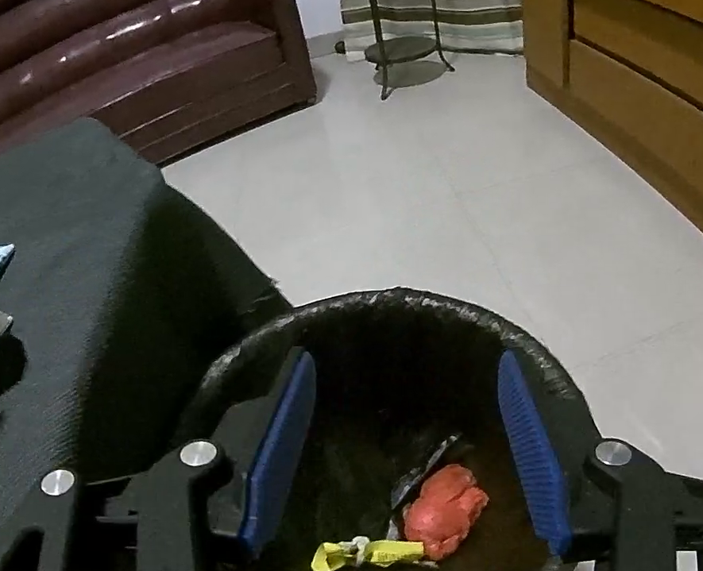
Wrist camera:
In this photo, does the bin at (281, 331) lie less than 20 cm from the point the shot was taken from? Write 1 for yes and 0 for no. 0
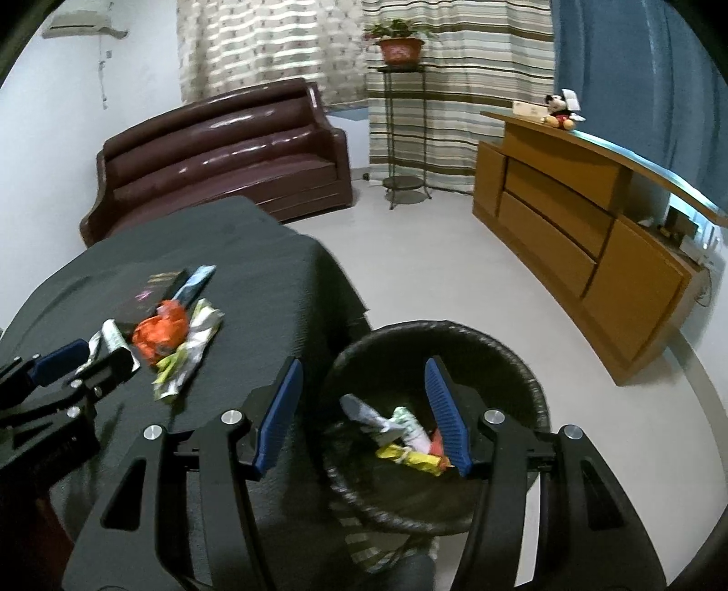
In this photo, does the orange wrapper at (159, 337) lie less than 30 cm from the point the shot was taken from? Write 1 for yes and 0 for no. 1
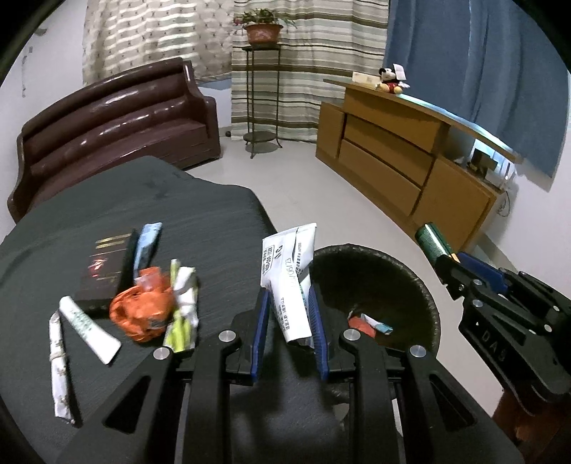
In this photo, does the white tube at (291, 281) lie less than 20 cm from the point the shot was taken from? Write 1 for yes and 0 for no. 1
